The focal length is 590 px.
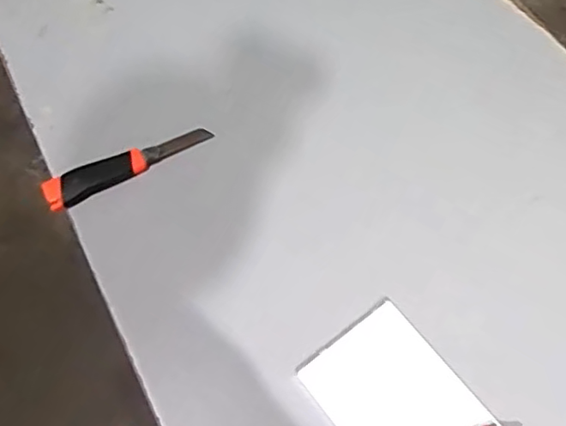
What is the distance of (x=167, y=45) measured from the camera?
0.815 meters

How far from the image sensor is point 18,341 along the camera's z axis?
167.2cm

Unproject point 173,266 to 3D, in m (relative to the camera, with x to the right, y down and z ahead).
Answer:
(-0.130, 0.064, 0.704)

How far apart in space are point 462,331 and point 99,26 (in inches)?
25.53

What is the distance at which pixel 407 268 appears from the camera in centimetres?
73.6

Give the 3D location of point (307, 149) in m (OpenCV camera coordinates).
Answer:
(0.031, -0.081, 0.747)

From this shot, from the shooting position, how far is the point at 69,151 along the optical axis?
74.7 centimetres

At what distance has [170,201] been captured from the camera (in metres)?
0.731

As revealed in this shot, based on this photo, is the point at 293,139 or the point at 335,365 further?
the point at 293,139

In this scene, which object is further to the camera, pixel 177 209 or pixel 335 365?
pixel 177 209

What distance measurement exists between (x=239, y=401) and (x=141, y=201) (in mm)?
265

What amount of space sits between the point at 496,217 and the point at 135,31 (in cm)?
55.5

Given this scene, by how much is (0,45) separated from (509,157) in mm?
703

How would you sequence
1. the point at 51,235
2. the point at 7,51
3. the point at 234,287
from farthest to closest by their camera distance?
the point at 51,235 > the point at 7,51 > the point at 234,287

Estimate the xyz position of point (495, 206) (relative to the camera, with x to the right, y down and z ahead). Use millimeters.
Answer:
(265, -8, 737)

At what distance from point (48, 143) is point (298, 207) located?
32.9 cm

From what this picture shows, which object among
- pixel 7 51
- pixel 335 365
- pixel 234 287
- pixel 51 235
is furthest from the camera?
pixel 51 235

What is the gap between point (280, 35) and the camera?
802 mm

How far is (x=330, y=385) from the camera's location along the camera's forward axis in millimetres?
613

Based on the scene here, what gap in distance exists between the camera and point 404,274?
735 millimetres

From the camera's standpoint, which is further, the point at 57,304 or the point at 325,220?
the point at 57,304

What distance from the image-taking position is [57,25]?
855mm

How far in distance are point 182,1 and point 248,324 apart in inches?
18.63
